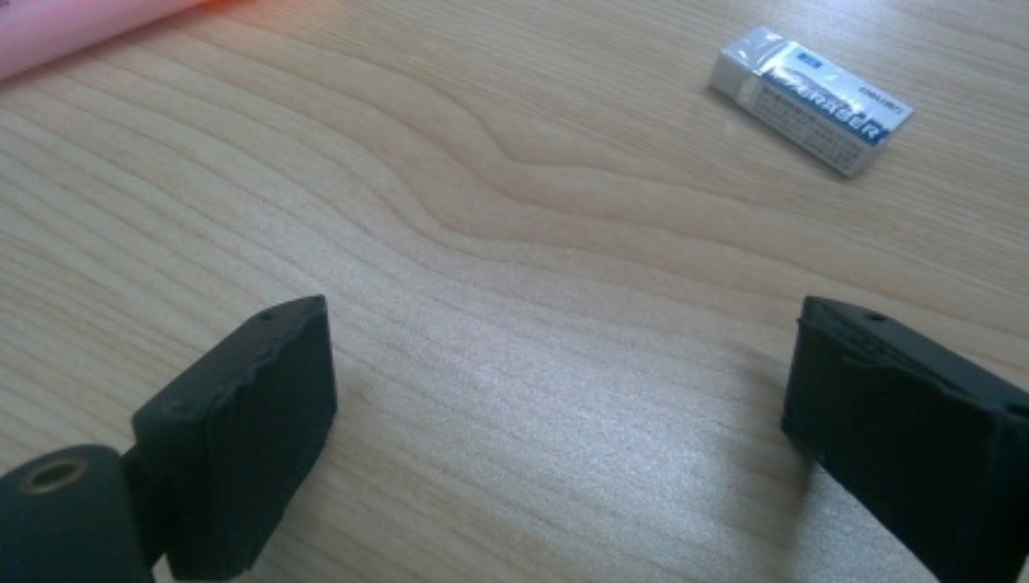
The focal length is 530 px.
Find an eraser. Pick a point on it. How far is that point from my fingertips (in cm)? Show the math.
Where the fingertips would meet: pixel (555, 321), depth ≈ 11.2 cm
Eraser: pixel (811, 100), depth ≈ 12.2 cm
Ahead = object depth - fingertip depth = 12.2 - 11.2 = 1.0 cm
Right of the fingertips ≈ 6.1 cm
Down from the fingertips ≈ -5.1 cm
Total distance = √(ahead² + right² + down²) = √(1.0² + 6.1² + (-5.1)²) = 8.0 cm
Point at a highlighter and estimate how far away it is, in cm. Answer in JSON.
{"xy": [83, 30], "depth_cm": 14.1}
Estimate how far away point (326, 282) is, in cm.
11.3
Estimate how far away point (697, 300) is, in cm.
11.0
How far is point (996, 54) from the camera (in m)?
0.146
